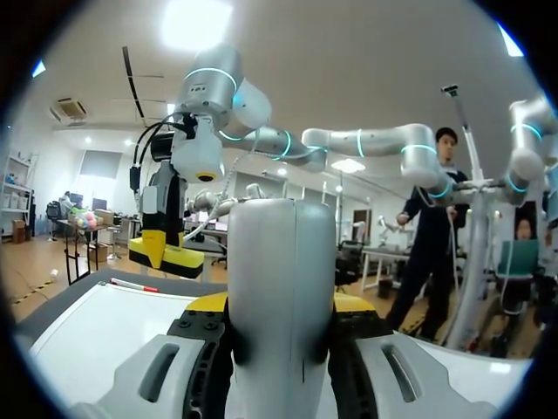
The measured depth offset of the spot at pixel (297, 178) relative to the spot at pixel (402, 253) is 2.3 m.
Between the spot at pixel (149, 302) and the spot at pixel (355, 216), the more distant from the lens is the spot at pixel (355, 216).
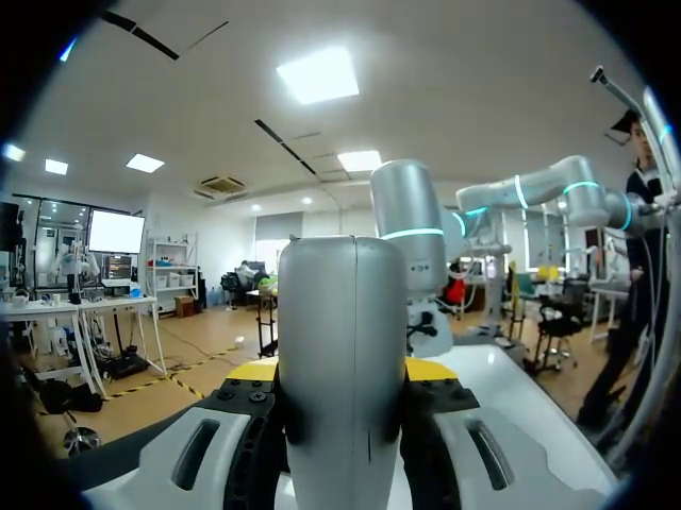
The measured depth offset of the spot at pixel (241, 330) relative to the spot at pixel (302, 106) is 1.3 m.
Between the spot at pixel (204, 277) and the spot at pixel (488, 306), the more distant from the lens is the spot at pixel (204, 277).
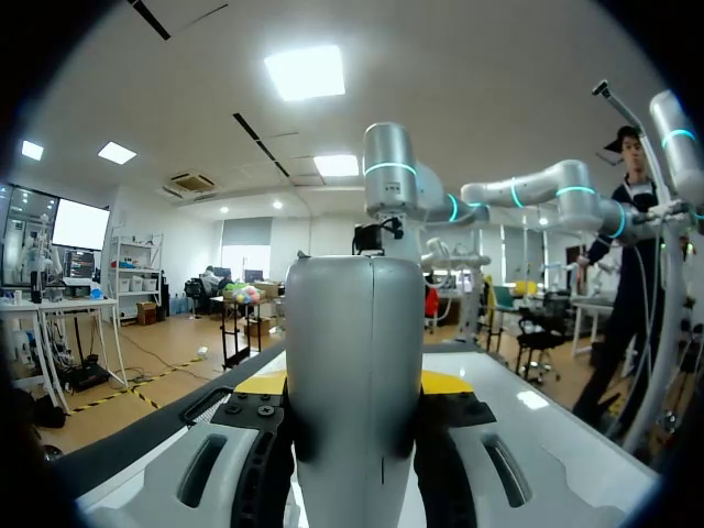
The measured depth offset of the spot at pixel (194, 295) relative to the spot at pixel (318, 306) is 3.9 m.
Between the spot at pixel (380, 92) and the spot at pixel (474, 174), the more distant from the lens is the spot at pixel (474, 174).
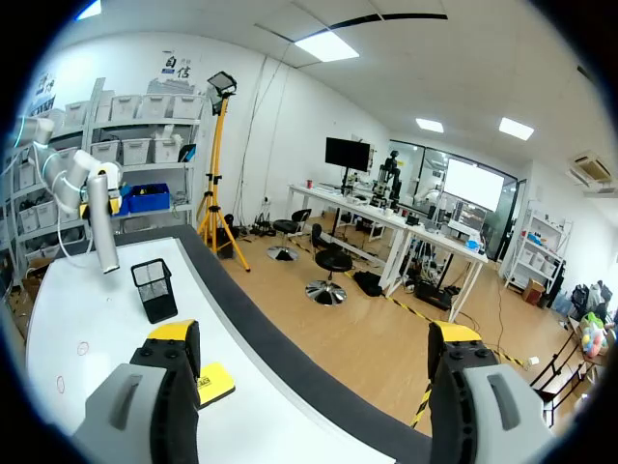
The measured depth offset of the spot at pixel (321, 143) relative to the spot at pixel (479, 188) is 2.0 m.
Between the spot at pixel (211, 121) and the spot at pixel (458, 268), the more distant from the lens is the spot at pixel (458, 268).
